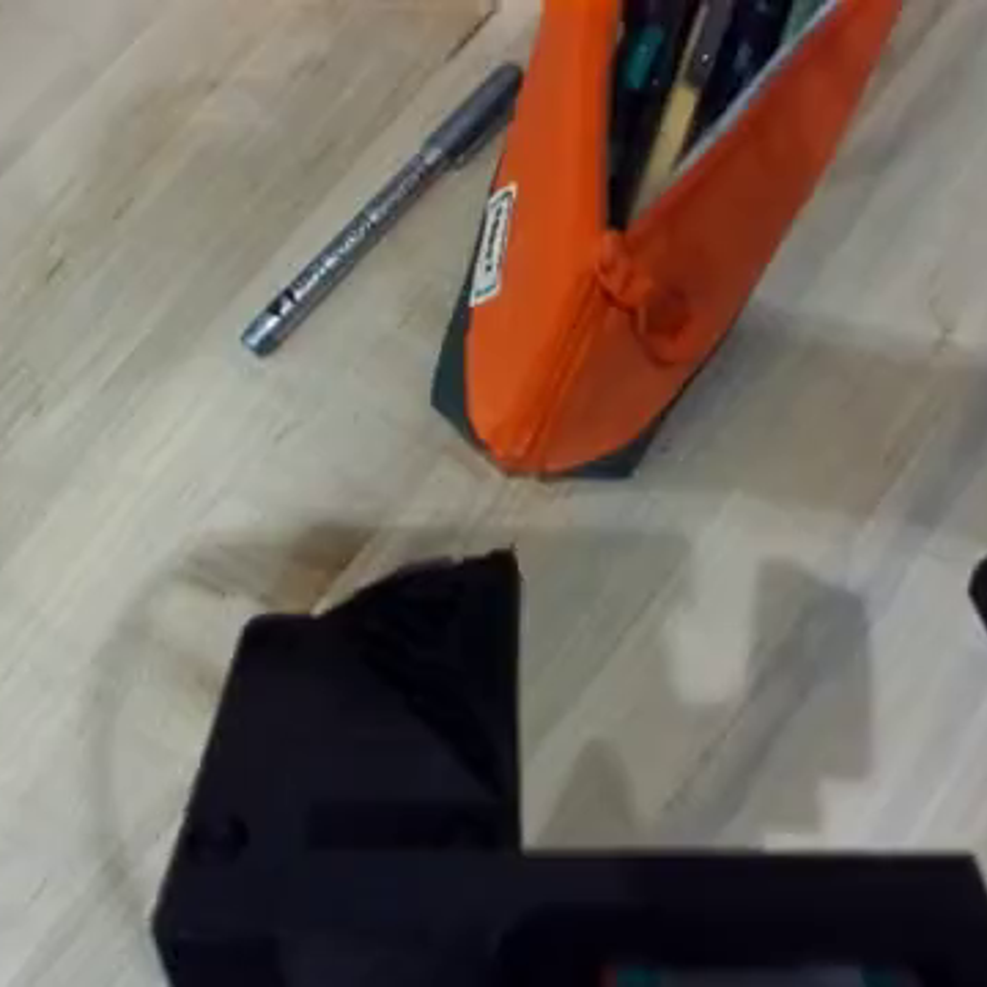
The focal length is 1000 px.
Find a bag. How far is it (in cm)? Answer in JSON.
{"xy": [667, 223], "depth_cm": 27.7}
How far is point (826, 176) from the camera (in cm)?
38.1
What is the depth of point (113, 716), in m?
0.333
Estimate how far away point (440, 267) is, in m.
0.363
